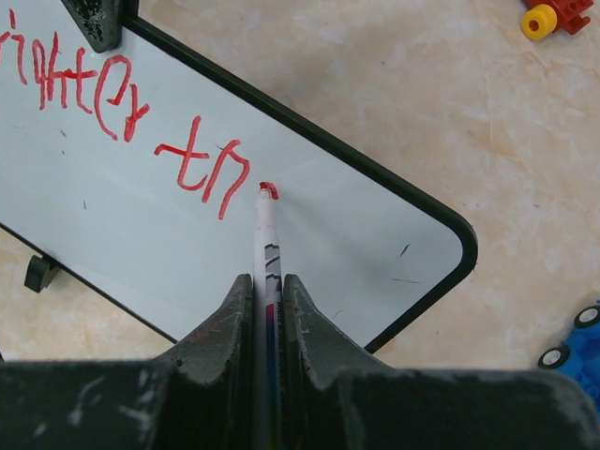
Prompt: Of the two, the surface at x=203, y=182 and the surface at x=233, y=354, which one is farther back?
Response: The surface at x=203, y=182

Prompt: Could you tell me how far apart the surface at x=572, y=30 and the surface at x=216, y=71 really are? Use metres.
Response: 0.371 m

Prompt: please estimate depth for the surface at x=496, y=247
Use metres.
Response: 0.358 m

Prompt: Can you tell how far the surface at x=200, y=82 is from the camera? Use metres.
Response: 0.167 m

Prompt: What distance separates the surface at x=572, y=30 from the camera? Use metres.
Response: 0.375 m

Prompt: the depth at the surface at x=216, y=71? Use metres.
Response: 0.162 m

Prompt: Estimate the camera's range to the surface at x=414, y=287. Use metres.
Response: 0.187 m

